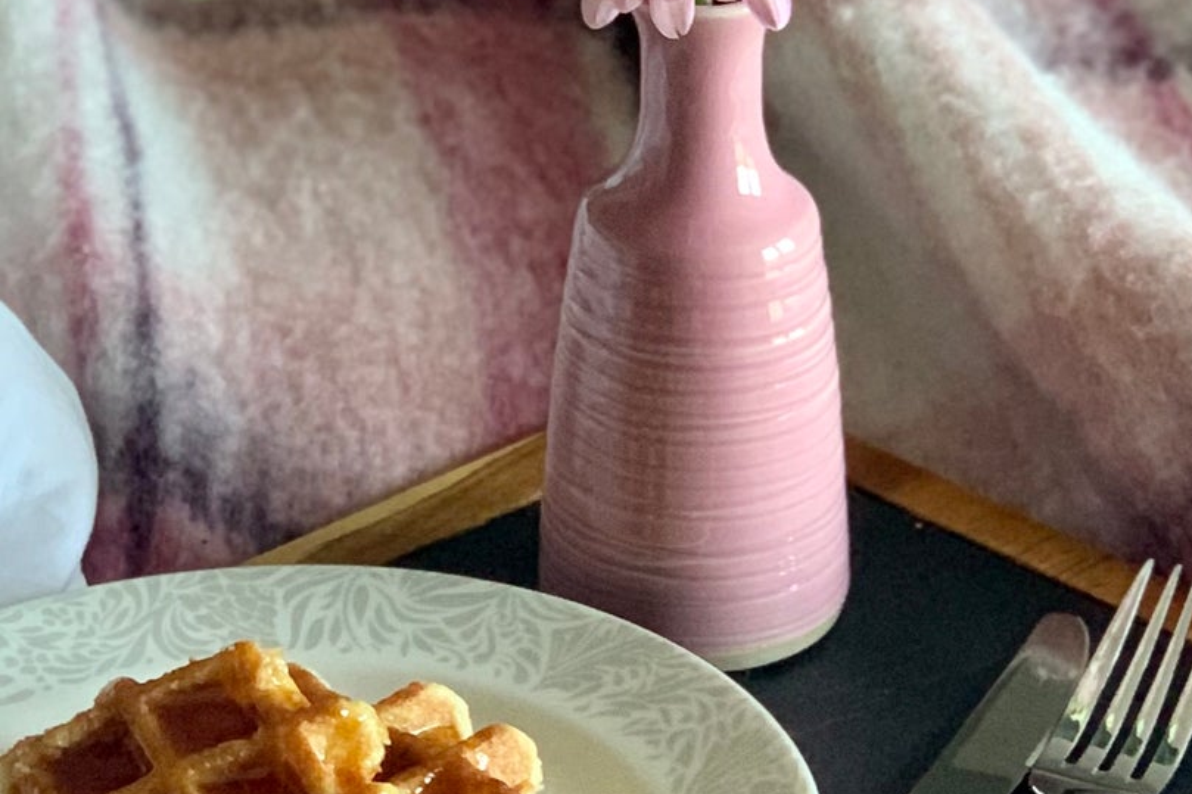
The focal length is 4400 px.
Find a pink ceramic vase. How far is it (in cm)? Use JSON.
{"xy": [700, 374], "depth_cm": 99.9}
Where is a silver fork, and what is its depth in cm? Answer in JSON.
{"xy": [1064, 787], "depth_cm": 96.6}
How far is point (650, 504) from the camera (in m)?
1.01
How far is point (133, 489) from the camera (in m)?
1.08
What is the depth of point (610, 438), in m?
1.01
